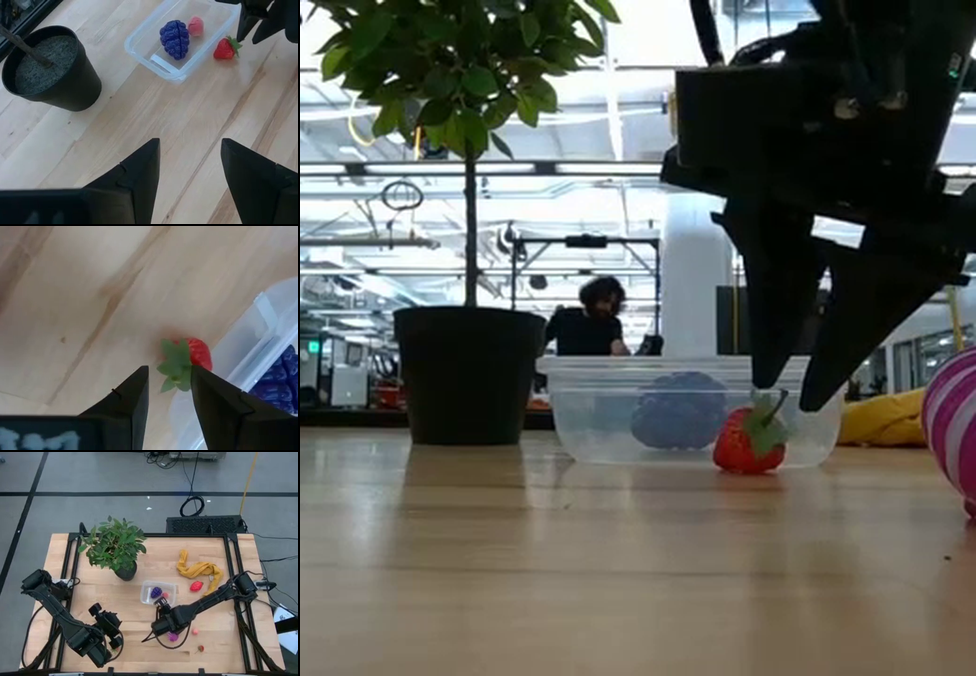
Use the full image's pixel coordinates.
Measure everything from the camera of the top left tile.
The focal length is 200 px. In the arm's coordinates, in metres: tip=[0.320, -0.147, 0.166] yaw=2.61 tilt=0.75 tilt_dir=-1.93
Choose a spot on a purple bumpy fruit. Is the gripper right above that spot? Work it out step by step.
Purple bumpy fruit: at (174, 38)
Spot straight below the gripper: (202, 177)
Gap right in the picture ≈ -0.031 m
Gap up in the picture ≈ 0.208 m
Picture right, in the arm's axes = (cos(yaw), sin(yaw)) = (cos(2.61), sin(2.61)) = (-0.862, 0.507)
Picture up, in the arm's axes = (-sin(yaw), cos(yaw)) = (-0.507, -0.862)
Move = gap right × picture right + gap up × picture up = -0.031 × (-0.862, 0.507) + 0.208 × (-0.507, -0.862) = (-0.079, -0.195) m
Goal = tip + move = (0.320, -0.147) + (-0.079, -0.195) = (0.241, -0.342) m
Length of the move = √((-0.079)² + (-0.195)²) = 0.210 m
Lined up (within 0.02 m)? 0.210 ≥ 0.02, so no
